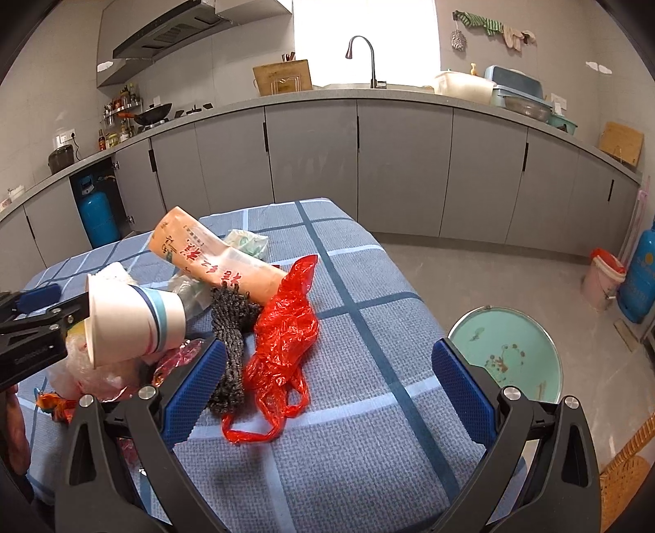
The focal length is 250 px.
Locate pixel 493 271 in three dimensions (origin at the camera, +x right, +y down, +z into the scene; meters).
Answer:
(0.830, 0.010, 1.073)

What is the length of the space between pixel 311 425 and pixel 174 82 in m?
2.386

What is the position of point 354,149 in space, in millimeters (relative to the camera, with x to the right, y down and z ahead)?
(116, -536, 1037)

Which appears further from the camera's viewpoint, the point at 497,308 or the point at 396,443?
the point at 497,308

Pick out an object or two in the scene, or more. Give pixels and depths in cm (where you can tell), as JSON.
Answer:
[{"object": "blue checked tablecloth", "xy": [368, 430], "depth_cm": 14.7}, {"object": "blue gas cylinder", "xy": [638, 279]}, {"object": "wicker chair", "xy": [626, 471]}, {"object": "red plastic bag", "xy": [286, 328], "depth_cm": 19.1}, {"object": "dark knitted scrubber", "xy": [229, 340]}, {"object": "mint-green round stool", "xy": [508, 356], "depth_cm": 37.2}]

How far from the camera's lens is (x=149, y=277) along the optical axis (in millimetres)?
304

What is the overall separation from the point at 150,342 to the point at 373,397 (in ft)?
0.572

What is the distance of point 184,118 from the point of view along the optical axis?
102.2cm

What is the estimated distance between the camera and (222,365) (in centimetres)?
10.5

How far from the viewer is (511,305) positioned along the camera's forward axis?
883 millimetres

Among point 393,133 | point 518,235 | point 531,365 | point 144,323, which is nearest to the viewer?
point 144,323

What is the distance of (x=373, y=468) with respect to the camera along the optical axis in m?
0.124

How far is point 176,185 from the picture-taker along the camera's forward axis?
1284 millimetres

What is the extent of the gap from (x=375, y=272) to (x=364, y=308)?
0.063 m

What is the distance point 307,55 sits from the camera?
1.197 meters

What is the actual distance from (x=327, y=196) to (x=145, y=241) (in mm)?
918

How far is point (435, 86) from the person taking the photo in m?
0.966

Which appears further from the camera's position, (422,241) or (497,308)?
(422,241)
